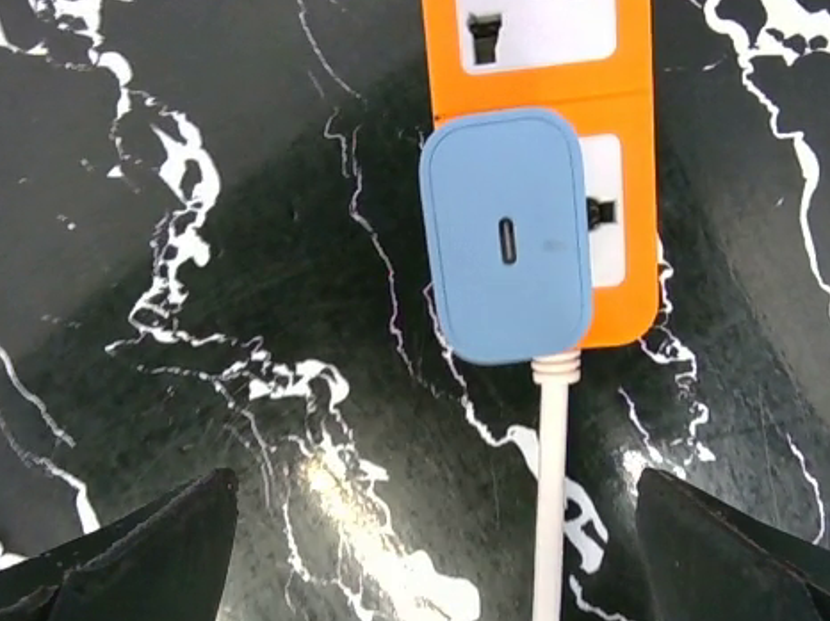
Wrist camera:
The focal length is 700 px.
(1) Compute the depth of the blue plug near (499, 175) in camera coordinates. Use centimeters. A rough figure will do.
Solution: roughly 11 cm
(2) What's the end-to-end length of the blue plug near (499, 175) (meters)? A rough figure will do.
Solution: roughly 0.04 m
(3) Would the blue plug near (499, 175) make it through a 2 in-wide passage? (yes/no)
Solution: yes
